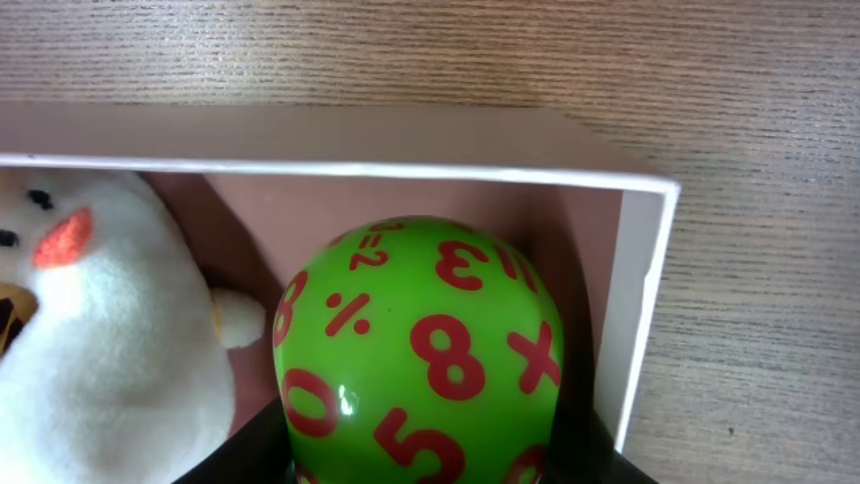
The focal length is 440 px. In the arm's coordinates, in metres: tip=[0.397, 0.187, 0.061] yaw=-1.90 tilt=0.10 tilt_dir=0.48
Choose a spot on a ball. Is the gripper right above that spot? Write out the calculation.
Ball: at (419, 338)
Going straight down, the gripper lands at: (441, 267)
Offset right in the image ≈ 0.001 m
Offset up in the image ≈ 0.029 m (as if seen from straight overhead; perspective puts the point's pixel below the landing spot)
Image right, in the arm's axes = (cos(yaw), sin(yaw)) = (cos(-1.90), sin(-1.90)) = (-0.323, -0.946)
Image up, in the arm's axes = (-sin(yaw), cos(yaw)) = (0.946, -0.323)
Move = offset right × image right + offset up × image up = 0.001 × (-0.323, -0.946) + 0.029 × (0.946, -0.323) = (0.027, -0.010) m
New position = tip + move = (0.397, 0.187) + (0.027, -0.010) = (0.424, 0.177) m
Distance to move = √(0.027² + (-0.010)²) = 0.029 m
Lined up (within 0.02 m)? 0.029 ≥ 0.02, so no
